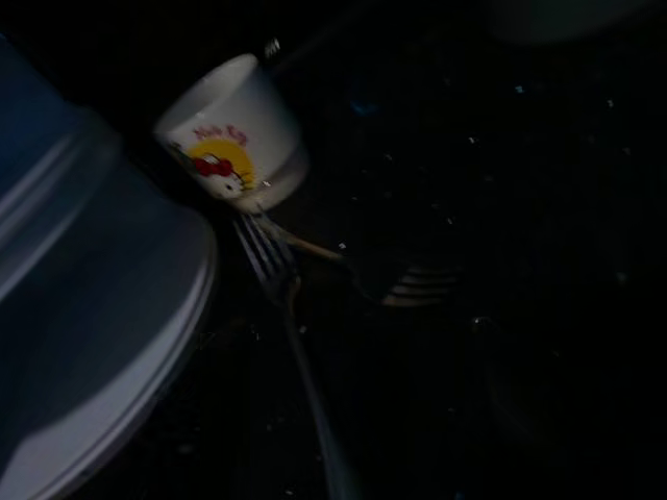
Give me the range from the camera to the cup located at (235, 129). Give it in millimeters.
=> 244 mm
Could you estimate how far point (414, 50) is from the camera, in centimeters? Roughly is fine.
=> 32 cm
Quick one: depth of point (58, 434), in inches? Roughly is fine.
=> 9 in
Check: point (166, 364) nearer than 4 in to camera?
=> nope
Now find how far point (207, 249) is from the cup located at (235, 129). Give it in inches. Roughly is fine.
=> 3 in
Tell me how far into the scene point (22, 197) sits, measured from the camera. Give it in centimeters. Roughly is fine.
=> 16 cm
